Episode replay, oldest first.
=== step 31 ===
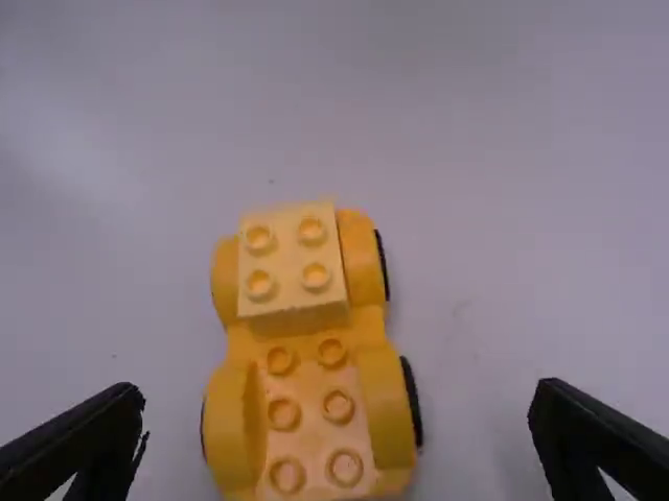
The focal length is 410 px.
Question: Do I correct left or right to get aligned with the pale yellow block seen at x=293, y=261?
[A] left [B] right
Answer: [A]

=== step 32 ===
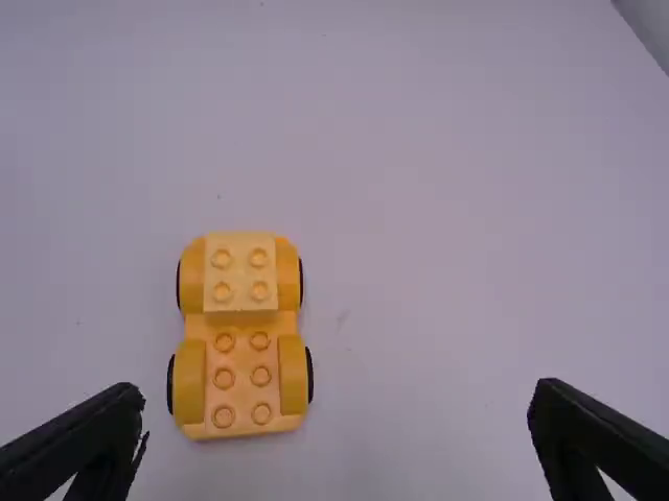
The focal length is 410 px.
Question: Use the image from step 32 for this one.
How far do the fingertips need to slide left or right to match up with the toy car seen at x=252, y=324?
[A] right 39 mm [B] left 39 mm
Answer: [B]

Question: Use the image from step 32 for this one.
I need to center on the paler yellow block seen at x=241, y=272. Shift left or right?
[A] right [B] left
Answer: [B]

